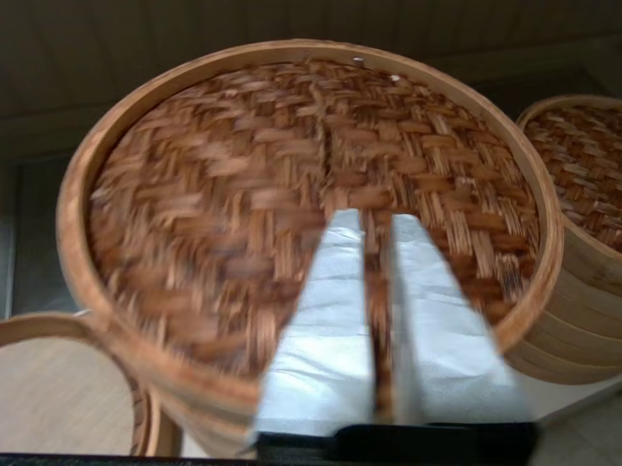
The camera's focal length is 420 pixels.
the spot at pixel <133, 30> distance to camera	640 millimetres
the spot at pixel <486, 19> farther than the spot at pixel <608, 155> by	374 millimetres
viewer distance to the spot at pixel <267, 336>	184 millimetres
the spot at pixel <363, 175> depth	238 millimetres
